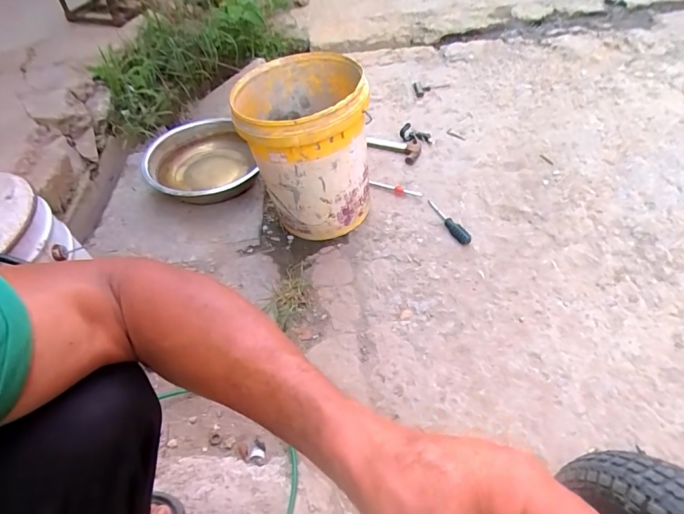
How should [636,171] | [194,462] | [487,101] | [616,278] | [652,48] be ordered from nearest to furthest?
[194,462], [616,278], [636,171], [487,101], [652,48]

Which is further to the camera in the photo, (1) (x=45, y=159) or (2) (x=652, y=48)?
(2) (x=652, y=48)

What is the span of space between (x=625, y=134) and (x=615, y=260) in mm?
580

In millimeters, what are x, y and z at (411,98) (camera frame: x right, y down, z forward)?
(273, -625, 1560)

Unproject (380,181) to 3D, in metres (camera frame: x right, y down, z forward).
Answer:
(0.119, -0.232, 1.223)

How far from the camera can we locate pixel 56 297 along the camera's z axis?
0.839ft

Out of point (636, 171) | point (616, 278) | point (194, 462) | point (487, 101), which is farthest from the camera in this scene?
point (487, 101)

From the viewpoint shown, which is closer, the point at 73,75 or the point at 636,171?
the point at 636,171

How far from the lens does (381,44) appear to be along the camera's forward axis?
202.4 centimetres

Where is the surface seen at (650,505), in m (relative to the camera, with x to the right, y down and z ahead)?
(0.261, 0.209, 0.333)

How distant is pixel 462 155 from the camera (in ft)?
4.218

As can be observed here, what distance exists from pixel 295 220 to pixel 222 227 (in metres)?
0.242

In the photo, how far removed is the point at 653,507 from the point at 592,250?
78.0 centimetres

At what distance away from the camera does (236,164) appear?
1.277 metres

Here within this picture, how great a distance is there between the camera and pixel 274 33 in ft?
7.201

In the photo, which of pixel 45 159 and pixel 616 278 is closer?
pixel 616 278

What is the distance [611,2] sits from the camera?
2.074m

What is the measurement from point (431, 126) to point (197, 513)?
1281mm

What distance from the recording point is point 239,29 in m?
1.918

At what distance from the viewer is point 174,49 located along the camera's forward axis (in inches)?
72.54

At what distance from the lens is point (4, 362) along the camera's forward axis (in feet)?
0.701

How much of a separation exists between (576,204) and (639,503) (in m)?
0.917

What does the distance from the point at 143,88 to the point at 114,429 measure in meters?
1.854
